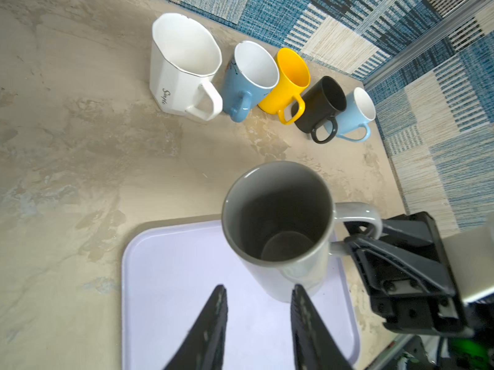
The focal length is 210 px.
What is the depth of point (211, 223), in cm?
31.4
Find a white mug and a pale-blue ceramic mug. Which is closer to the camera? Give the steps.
White mug: at (185, 60), depth ~ 29.6 cm
Pale-blue ceramic mug: at (354, 118), depth ~ 48.6 cm
Comparison: 29.6 < 48.6
Closer: white mug
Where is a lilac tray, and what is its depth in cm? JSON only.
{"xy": [179, 260], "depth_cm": 27.7}
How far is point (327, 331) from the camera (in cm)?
6.7
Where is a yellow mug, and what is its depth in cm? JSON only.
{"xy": [274, 100], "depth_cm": 40.2}
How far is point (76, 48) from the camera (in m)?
0.286
